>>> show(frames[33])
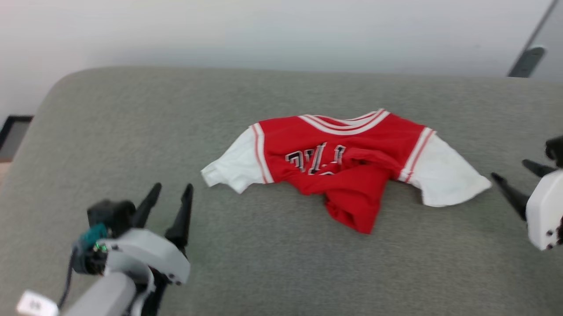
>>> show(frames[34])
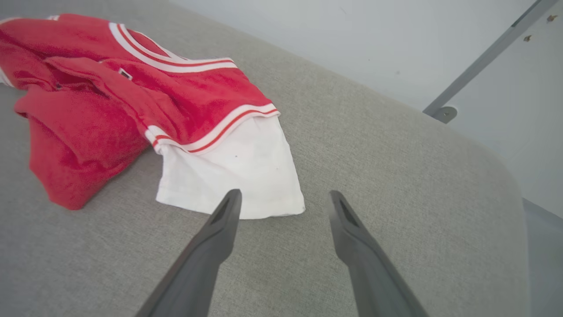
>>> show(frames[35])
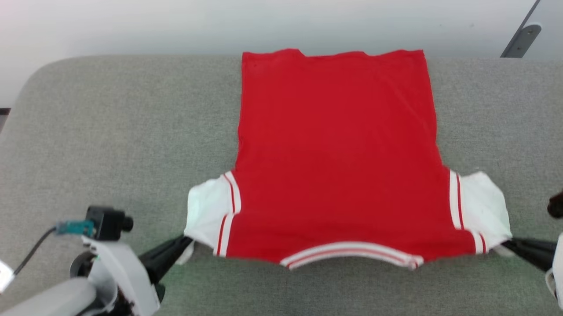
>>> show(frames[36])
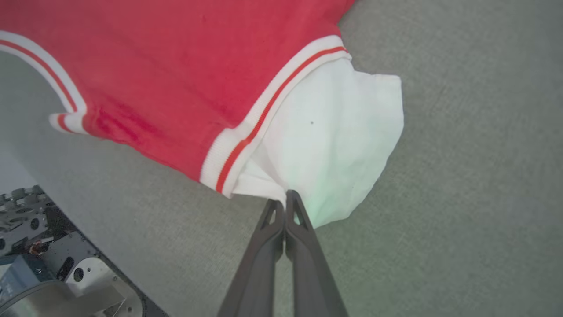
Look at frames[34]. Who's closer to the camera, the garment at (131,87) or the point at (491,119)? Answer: The garment at (131,87)
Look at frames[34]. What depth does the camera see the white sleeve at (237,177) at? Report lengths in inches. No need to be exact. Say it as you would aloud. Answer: Nine inches
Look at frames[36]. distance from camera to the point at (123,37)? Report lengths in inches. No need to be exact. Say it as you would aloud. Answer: Seven inches
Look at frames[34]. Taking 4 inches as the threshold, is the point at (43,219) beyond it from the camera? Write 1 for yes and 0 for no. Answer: 1
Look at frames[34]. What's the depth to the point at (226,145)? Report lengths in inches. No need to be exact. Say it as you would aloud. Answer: Nine inches
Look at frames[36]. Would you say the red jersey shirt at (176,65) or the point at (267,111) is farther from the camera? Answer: The red jersey shirt at (176,65)
